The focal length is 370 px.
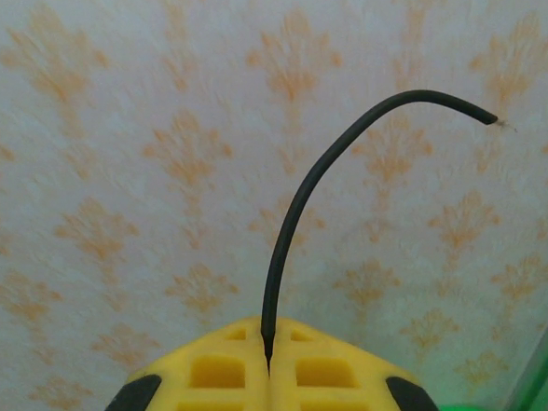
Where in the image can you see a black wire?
[292, 220]

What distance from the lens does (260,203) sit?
0.269 metres

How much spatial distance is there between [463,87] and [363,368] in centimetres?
22.8

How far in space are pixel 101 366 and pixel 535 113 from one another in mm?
413

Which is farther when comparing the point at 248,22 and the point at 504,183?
the point at 504,183

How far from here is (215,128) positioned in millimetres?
238

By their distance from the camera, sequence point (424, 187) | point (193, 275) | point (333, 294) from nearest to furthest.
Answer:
point (424, 187), point (193, 275), point (333, 294)

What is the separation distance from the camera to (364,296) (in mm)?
323

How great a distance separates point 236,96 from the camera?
229 mm

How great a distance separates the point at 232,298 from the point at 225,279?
2.2 centimetres

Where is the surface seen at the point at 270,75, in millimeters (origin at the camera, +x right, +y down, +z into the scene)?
(-2, -81, 224)

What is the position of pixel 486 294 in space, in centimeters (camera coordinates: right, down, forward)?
(19.5, 8.1, 33.3)

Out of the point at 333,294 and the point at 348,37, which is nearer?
the point at 348,37

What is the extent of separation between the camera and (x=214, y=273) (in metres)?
0.297

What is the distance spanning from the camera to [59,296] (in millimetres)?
295

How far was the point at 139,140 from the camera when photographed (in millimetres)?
238

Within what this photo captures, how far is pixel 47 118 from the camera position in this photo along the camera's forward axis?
226 millimetres

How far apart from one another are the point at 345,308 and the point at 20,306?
274 mm
